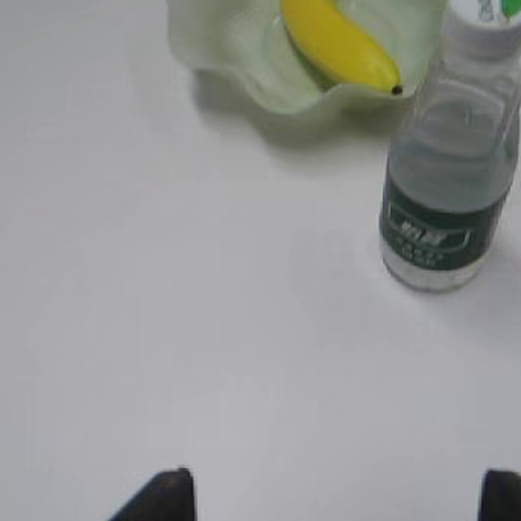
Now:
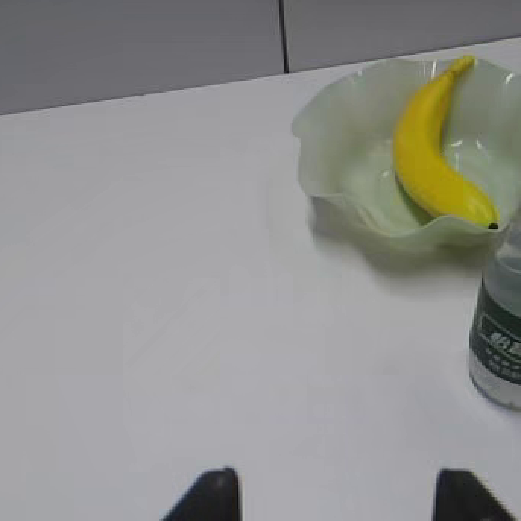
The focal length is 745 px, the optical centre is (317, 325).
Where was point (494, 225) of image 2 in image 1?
[398, 88]
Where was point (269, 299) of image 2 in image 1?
[158, 192]
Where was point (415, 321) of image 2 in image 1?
[321, 203]
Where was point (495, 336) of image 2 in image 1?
[406, 226]
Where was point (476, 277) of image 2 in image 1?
[382, 146]
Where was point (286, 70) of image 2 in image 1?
out of view
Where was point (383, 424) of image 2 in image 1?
[296, 325]
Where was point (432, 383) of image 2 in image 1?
[344, 273]
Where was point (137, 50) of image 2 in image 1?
out of view
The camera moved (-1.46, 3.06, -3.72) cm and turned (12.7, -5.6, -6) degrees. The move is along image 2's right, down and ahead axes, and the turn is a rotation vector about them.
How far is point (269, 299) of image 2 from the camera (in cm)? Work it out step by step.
Match in image 1: (158, 192)
Lens distortion: small
Without the rotation = (158, 192) rotated by (-12.7, 5.6, 6) degrees = (241, 348)
Disparity in y = 348 - 299 = 49 px
Pixels from centre = 348 - 325 = 23 px
Depth = (focal length × move down - pixels from centre × move ahead) / disparity = (745 × 3.06 - 23 × (-3.72)) / 49 = (2279.7 - (-85.56)) / 49 = 2365.26 / 49 = 48.3 cm
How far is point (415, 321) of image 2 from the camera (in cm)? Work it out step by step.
Match in image 1: (321, 203)
Lens distortion: small
Without the rotation = (321, 203) rotated by (-12.7, 5.6, 6) degrees = (398, 374)
Disparity in y = 374 - 321 = 53 px
Pixels from centre = 374 - 325 = 49 px
Depth = (focal length × move down - pixels from centre × move ahead) / disparity = (745 × 3.06 - 49 × (-3.72)) / 53 = (2279.7 - (-182.28)) / 53 = 2461.98 / 53 = 46.5 cm
